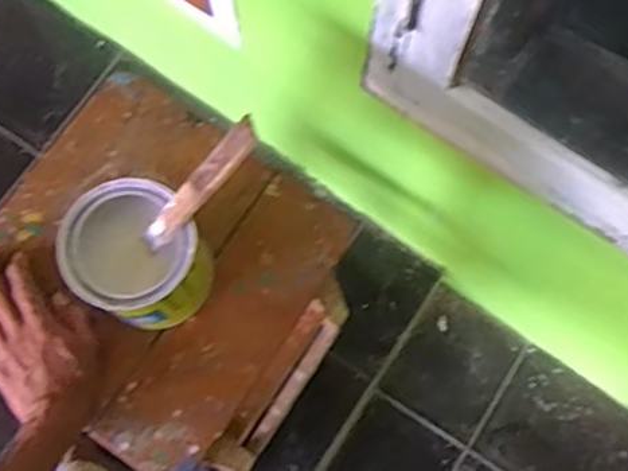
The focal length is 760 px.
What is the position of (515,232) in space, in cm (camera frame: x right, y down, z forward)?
(36.5, -0.6, 138.1)

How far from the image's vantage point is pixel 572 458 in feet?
4.716

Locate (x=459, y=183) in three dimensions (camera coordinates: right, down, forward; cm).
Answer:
(26.1, -9.3, 136.9)

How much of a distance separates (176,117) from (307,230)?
0.574ft

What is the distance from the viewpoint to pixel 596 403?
56.99 inches

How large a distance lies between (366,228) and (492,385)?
39.1cm

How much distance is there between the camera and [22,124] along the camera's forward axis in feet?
5.197

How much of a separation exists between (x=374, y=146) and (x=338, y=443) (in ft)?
1.839

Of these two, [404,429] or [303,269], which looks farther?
[404,429]

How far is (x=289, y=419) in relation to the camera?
138.4cm

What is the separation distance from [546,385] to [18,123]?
1.185 meters

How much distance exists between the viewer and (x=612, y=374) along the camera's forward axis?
1.445 meters

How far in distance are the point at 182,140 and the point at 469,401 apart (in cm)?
93.2

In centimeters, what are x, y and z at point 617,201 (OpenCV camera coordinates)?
(34.0, -3.8, 85.2)

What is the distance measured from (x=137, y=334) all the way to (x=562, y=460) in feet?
3.373

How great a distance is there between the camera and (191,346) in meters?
0.707

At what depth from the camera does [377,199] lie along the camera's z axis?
1.461 meters

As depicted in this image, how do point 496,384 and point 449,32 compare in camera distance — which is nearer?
point 449,32

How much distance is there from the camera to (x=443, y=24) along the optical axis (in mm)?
756

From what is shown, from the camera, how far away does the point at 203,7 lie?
3.536 ft
